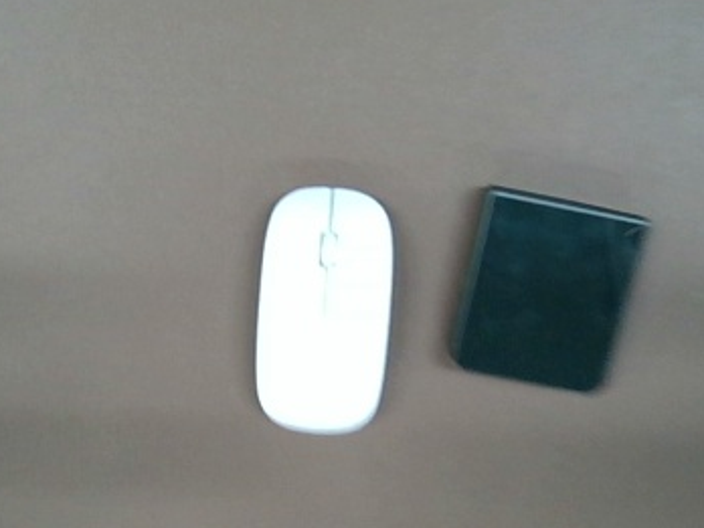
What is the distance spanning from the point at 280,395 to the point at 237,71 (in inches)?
5.65

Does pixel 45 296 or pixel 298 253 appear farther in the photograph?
pixel 45 296

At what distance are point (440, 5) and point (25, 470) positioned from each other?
0.288 meters

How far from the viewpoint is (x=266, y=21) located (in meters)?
0.344

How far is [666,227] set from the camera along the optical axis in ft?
1.172

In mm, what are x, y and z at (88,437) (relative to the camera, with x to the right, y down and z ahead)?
(-126, 83, 363)

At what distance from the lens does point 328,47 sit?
0.346 metres

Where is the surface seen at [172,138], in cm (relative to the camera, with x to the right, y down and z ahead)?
(-8.0, -5.6, 34.9)

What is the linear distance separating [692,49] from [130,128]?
0.808ft

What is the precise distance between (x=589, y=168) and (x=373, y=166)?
0.095 meters

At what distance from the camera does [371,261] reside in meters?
0.337

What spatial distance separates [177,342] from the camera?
35.9cm

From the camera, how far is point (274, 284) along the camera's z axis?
33.5 cm

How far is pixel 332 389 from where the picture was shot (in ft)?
1.123

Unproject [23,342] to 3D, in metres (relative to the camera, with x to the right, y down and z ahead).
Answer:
(-0.155, 0.037, 0.358)

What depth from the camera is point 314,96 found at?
0.348m

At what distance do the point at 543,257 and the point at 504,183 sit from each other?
3.7 cm

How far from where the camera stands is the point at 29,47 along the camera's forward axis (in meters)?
0.344

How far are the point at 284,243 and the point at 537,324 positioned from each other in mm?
117
